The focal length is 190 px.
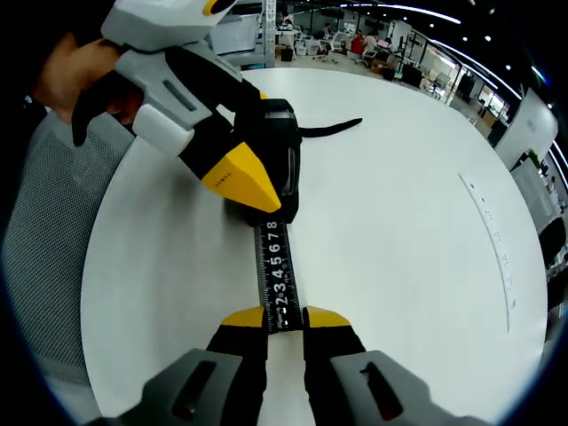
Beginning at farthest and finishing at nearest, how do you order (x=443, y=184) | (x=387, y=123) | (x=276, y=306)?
(x=387, y=123), (x=443, y=184), (x=276, y=306)

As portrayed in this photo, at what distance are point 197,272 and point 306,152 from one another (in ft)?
0.560

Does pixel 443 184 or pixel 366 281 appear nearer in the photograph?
pixel 366 281

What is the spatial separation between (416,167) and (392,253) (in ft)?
0.494

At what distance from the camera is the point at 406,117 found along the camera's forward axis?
0.299 meters

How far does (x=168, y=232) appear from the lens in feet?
0.493

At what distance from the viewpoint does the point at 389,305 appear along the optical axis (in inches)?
4.94

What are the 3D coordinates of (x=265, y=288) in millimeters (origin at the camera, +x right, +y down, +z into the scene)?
(-14, 45, 113)

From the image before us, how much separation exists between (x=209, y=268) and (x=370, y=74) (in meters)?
4.355

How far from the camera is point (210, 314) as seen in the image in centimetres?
11.9

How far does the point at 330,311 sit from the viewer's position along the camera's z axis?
0.315 ft

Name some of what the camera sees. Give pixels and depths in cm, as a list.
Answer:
- blade (274,267): 12.1 cm

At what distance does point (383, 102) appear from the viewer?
12.73 inches

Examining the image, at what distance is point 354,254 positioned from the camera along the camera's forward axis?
0.486 ft

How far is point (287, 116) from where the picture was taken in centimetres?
10.8

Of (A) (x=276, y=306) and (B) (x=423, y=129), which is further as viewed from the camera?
(B) (x=423, y=129)

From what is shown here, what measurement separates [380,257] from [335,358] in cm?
11.2

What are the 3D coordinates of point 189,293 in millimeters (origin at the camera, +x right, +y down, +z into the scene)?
(-78, 59, 125)
